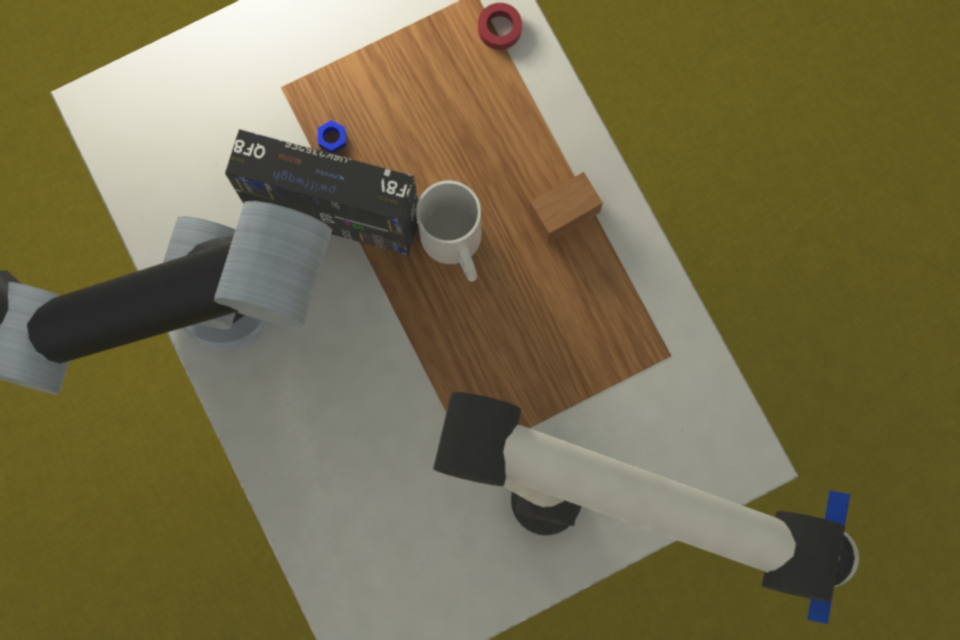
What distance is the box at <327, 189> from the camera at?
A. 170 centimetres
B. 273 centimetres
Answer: A. 170 centimetres
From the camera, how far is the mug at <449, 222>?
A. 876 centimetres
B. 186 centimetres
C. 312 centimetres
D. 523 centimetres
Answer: B. 186 centimetres
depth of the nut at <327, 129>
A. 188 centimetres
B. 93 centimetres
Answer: A. 188 centimetres
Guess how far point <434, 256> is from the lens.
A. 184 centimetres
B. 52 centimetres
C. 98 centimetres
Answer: A. 184 centimetres
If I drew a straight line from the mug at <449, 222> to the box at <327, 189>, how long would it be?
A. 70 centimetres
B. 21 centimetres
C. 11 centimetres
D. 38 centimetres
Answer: B. 21 centimetres
